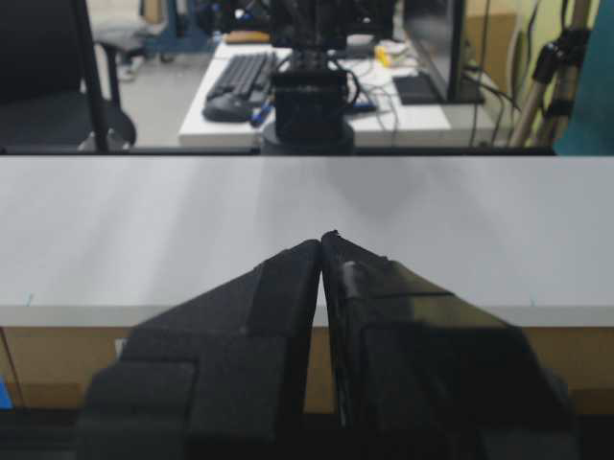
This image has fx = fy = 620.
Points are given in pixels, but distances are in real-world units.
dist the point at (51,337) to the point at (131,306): 69 mm
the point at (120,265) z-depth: 441 mm
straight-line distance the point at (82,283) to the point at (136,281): 37 mm
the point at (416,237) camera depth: 446 mm
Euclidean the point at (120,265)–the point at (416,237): 212 mm
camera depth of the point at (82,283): 424 mm
